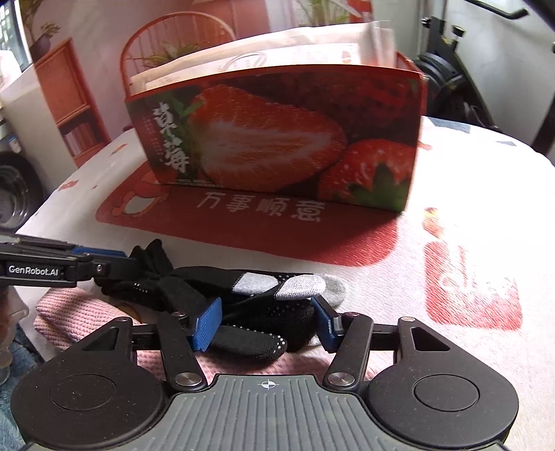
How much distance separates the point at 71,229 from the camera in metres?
0.306

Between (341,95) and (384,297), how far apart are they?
5.91 inches

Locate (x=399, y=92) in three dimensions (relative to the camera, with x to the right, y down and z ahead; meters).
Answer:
(0.094, -0.106, 0.142)

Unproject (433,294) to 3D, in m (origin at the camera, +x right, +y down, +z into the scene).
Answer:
(0.123, 0.038, 0.157)

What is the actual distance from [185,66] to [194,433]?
269 millimetres

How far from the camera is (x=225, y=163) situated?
0.258 meters

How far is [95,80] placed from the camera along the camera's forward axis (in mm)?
623

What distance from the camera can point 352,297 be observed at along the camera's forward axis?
172 millimetres

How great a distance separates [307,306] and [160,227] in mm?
196

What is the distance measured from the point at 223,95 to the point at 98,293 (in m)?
0.219

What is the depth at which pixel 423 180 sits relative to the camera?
24.8 centimetres

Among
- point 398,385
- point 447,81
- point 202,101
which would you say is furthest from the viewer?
point 447,81

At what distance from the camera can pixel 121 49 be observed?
57.8 cm

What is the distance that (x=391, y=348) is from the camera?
8.6 centimetres

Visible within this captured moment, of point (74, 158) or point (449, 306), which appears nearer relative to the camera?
point (449, 306)

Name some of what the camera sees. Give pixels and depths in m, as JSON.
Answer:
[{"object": "pink waffle-weave towel", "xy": [69, 312], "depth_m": 0.164}]

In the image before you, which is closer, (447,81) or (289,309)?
(289,309)

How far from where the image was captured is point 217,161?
261 mm
